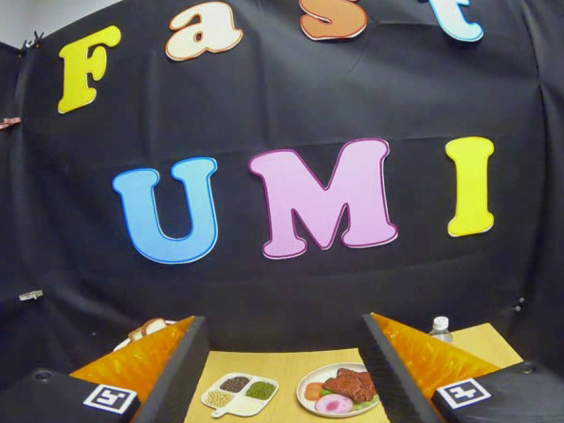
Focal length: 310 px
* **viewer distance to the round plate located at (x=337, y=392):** 56 cm.
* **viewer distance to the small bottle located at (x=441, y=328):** 50 cm.
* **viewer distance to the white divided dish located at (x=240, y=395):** 61 cm.
